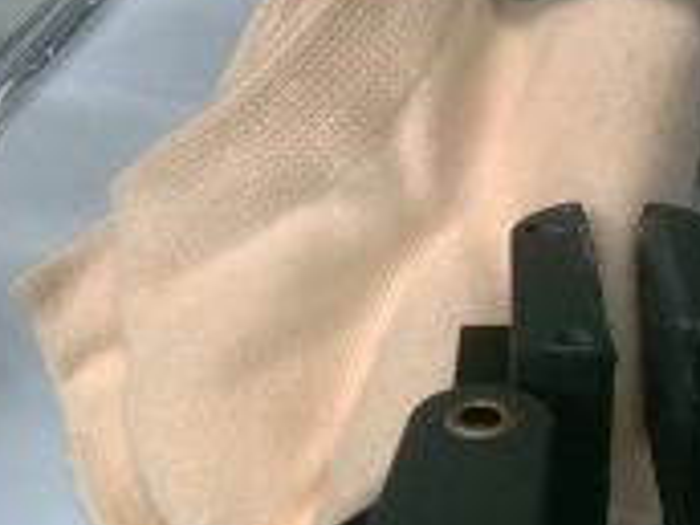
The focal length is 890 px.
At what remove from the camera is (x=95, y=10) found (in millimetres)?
266

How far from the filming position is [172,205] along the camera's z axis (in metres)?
0.116

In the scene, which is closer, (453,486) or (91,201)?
(453,486)

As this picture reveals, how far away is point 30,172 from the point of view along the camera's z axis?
0.756ft

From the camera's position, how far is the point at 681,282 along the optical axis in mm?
78

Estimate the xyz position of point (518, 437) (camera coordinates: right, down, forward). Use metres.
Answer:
(0.013, 0.014, 0.068)

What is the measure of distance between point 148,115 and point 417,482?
17.4 cm

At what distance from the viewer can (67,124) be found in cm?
23.6

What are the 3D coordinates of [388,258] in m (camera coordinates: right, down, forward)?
(0.005, 0.000, 0.104)

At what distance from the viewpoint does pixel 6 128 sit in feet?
0.817

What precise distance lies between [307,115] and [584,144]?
34 mm

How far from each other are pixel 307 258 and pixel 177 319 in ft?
0.057

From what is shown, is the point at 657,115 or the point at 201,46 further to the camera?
the point at 201,46

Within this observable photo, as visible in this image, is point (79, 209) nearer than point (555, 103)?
No

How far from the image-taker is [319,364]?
104mm

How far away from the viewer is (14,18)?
283 millimetres

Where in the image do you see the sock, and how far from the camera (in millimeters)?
[376, 189], 105 millimeters
